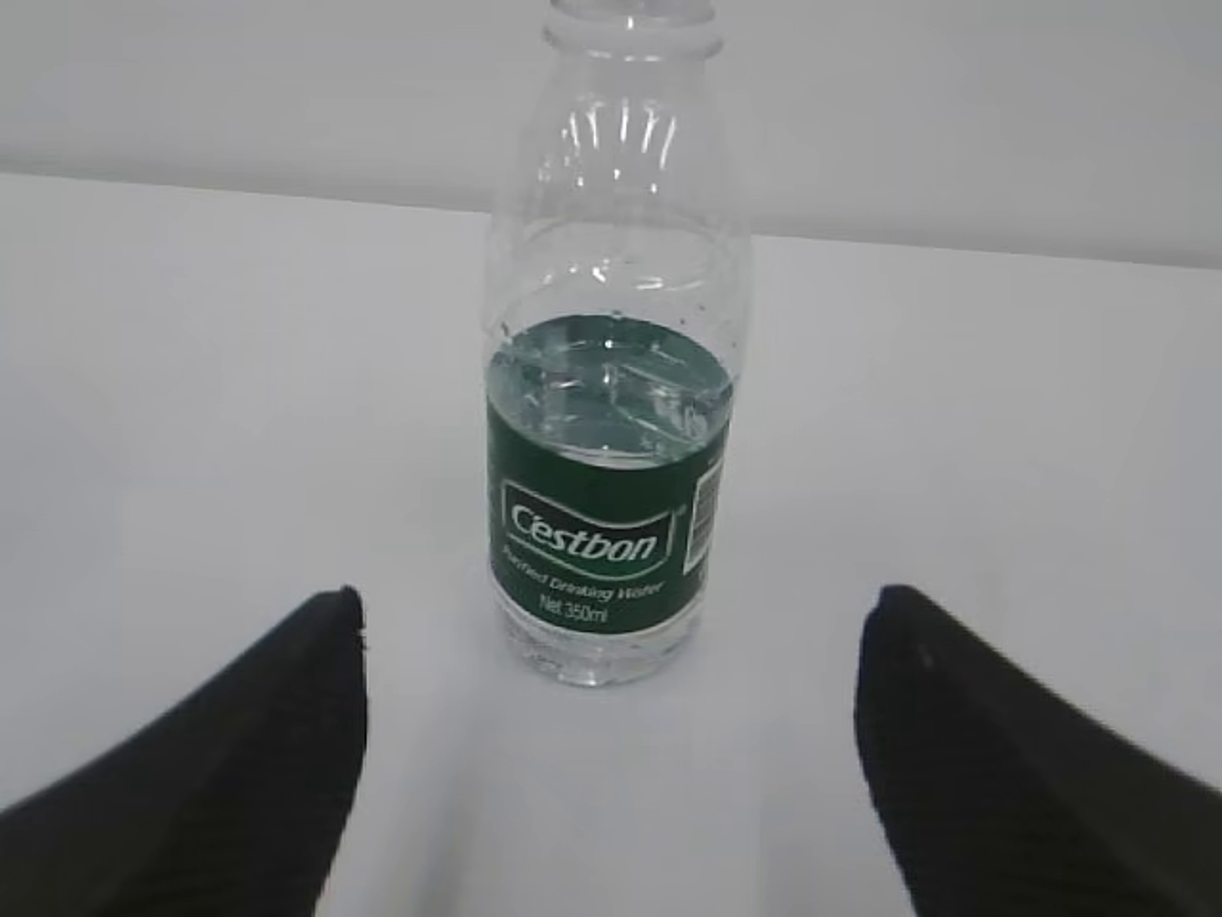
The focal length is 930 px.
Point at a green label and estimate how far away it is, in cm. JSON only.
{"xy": [600, 549], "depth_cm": 21.0}
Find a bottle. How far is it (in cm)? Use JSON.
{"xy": [583, 371], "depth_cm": 19.1}
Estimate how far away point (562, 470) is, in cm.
19.9
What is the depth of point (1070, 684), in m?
0.251
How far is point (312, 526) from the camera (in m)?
0.290
